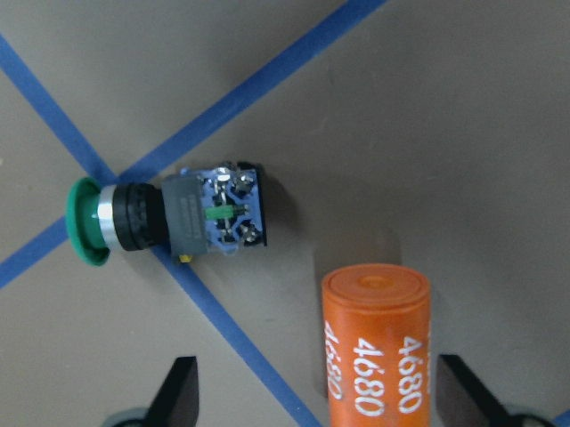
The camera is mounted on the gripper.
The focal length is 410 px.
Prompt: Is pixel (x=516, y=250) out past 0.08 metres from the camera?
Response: yes

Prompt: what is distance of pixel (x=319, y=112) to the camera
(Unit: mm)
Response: About 185 millimetres.

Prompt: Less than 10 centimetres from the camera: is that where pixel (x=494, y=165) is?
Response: no

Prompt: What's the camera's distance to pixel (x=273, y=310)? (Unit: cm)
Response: Looks like 20.7 centimetres.

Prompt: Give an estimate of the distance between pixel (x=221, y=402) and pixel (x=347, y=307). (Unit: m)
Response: They're about 0.102 metres apart.

